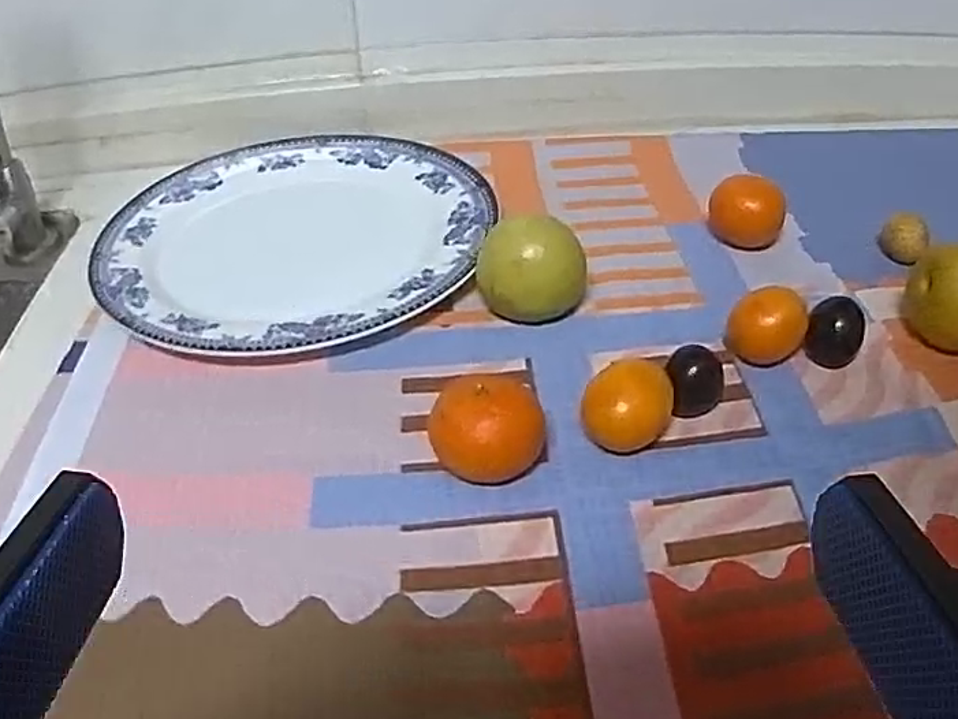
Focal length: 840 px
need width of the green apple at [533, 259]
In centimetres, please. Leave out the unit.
4.8

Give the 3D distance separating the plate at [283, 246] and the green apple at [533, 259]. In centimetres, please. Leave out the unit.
15.0

